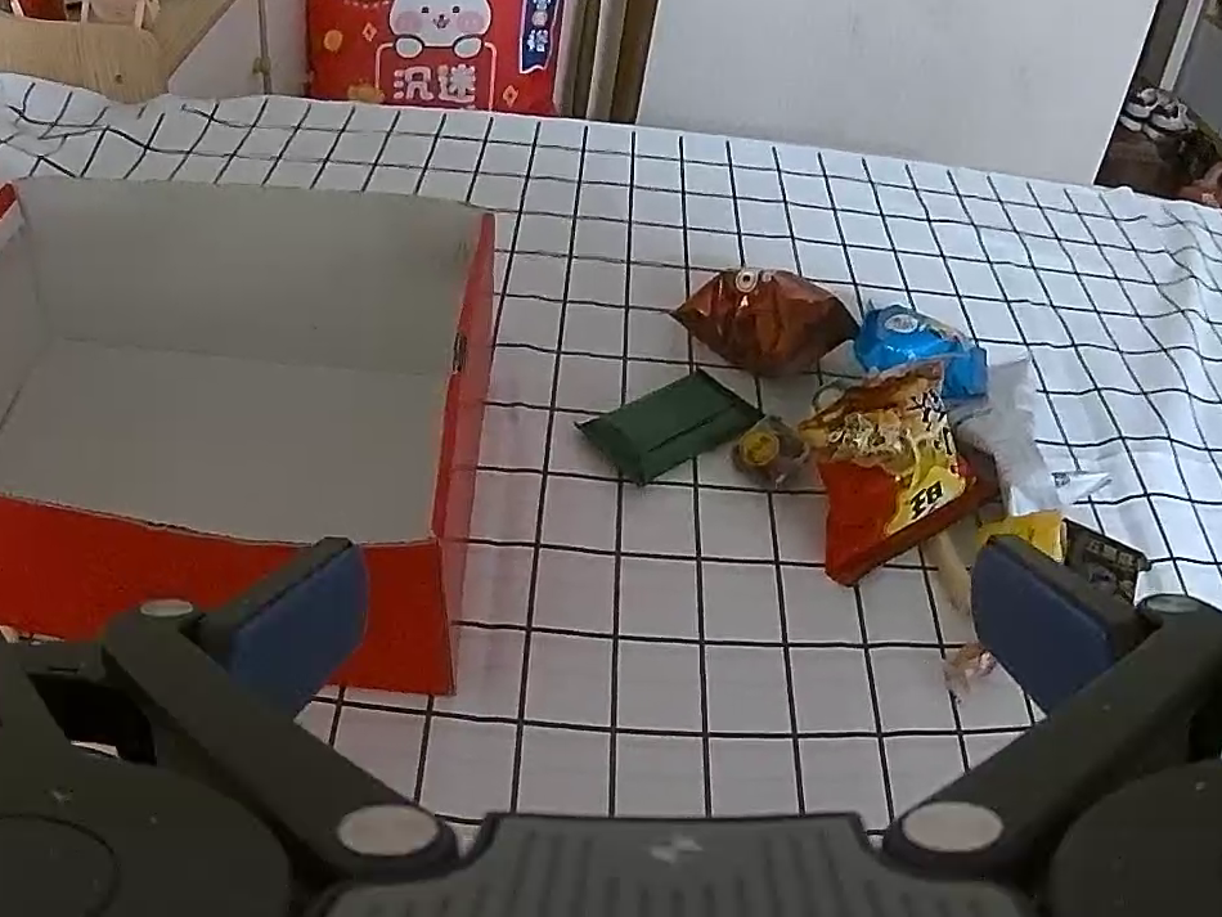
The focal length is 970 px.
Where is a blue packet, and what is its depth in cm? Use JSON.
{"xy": [899, 333], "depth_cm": 54.9}
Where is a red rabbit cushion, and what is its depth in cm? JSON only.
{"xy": [435, 8], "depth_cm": 115.2}
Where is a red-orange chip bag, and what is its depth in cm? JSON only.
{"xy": [892, 472], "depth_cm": 43.8}
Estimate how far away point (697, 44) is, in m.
1.380
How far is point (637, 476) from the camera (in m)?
0.477
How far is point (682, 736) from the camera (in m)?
0.375
